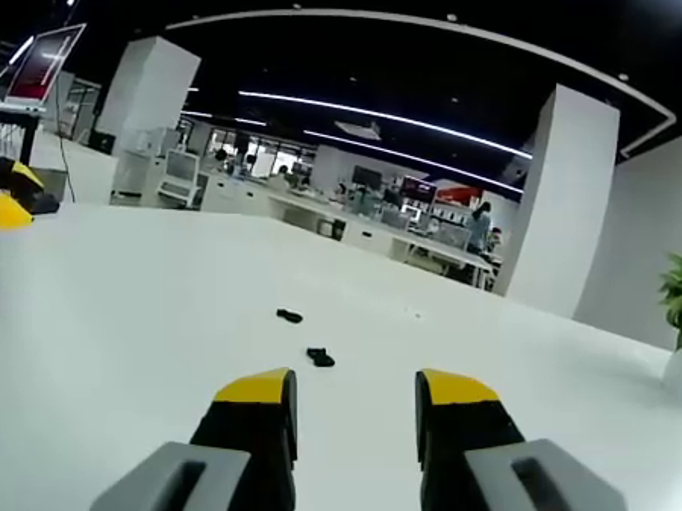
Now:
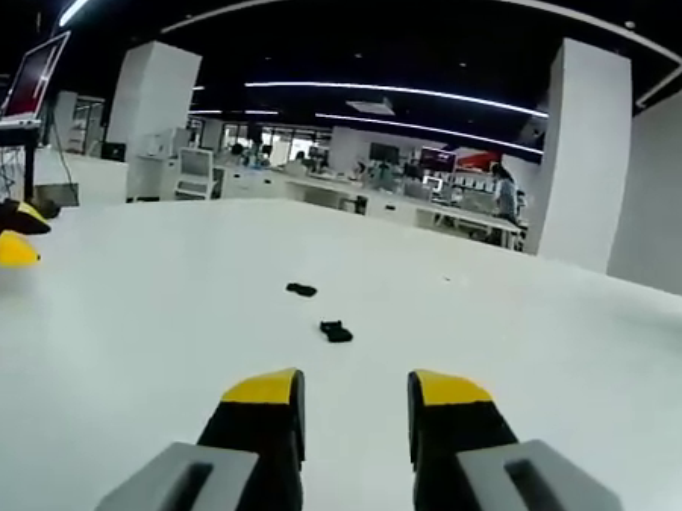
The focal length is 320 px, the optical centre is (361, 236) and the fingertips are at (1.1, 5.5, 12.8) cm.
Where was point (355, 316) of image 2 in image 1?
[337, 344]
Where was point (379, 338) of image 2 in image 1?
[361, 366]
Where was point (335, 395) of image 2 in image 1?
[322, 410]
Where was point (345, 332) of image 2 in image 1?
[329, 358]
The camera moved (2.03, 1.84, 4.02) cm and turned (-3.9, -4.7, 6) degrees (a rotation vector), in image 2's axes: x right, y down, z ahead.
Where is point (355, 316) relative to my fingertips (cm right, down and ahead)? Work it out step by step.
In image 1: (337, 344)
Lens distortion: small
With the camera's turn undone = (337, 344) rotated by (3.9, 4.7, -6) degrees = (374, 321)
Disparity in x = 374 - 355 = 19 px
Pixels from centre = 374 - 361 = 13 px
Depth = (focal length * move right - pixels from centre * move ahead) / disparity = (320 * 2.03 - 13 * 4.02) / 19 = (649.6 - 52.26) / 19 = 597.34 / 19 = 31.4 cm
Right of the camera = (x - centre x) * depth / focal length = (355 - 361) * 31.4 / 320 = -0.6 cm
Down from the camera = (y - centre y) * depth / focal length = (316 - 236) * 31.4 / 320 = 7.8 cm
From the fingertips = (right, down, depth) - fingertips = (-0.6, 7.8, 31.4) - (1.1, 5.5, 12.8) = (-1.7, 2.3, 18.6) cm
Between the fingers? no
